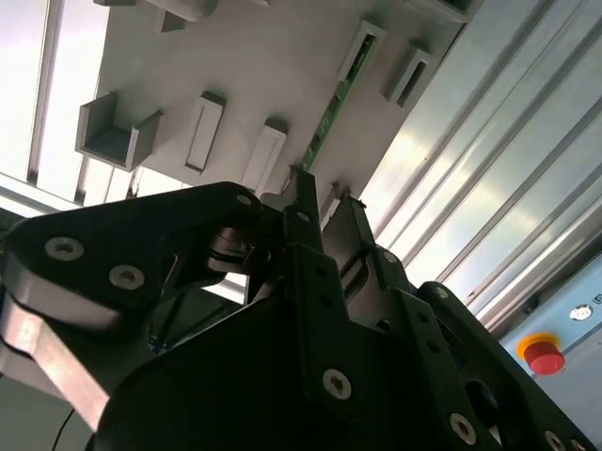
Measured in 3D, the distance from the tray at pixel <274, 56> to the point at <38, 221> is 206 mm.
The distance from the point at <157, 106> to the point at <544, 358> is 372 mm.
The z-distance from the camera to the tray at pixel <274, 56> is 244 mm.
From the lens, the point at <155, 132> is about 272 mm away.
The point at <227, 209> and the point at <65, 232> sit about 42 mm from each other.
